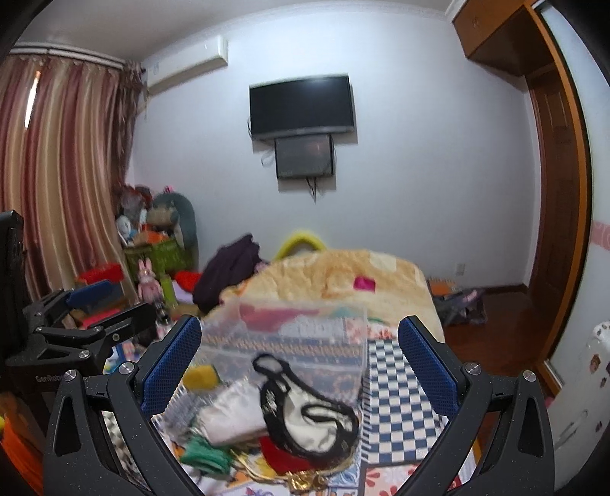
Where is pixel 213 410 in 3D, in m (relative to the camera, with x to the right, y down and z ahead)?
(-0.094, 0.176, 0.210)

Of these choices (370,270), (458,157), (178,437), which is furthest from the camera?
(458,157)

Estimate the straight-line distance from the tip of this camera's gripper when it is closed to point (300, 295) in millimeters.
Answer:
744

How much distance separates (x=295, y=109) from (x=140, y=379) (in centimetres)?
171.9

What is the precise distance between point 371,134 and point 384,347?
151.0 centimetres

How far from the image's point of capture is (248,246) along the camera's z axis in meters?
1.17

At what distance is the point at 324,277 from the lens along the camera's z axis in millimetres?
912

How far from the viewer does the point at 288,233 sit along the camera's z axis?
69.73 inches

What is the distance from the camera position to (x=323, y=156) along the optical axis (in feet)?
4.89

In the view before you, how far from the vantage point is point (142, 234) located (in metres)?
1.48

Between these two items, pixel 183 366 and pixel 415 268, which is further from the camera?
pixel 415 268

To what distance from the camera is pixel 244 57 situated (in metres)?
1.40

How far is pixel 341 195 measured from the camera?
1.62 metres

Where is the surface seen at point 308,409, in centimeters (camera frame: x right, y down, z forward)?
(1.3, 18.7, 23.8)

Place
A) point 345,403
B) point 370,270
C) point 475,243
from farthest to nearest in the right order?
point 475,243
point 370,270
point 345,403

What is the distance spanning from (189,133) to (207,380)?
6.569 ft

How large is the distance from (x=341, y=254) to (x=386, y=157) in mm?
952

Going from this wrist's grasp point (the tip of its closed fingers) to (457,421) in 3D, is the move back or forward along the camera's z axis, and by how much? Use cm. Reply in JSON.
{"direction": "back", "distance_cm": 8.6}

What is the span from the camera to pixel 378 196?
1.57m

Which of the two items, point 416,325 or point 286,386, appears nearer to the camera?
point 416,325

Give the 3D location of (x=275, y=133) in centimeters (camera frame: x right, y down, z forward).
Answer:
(-15.3, -84.1, 150.0)

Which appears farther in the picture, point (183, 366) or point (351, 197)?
point (351, 197)

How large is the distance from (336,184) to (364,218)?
31.2 cm

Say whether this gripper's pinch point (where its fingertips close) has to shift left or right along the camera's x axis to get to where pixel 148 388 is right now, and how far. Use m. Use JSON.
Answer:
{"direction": "left", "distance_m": 0.055}

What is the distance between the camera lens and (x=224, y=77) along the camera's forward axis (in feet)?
4.86

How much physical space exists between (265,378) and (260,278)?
69.5 cm

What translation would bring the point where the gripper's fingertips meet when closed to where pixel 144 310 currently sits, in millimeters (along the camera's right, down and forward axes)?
(-106, 3, 4)
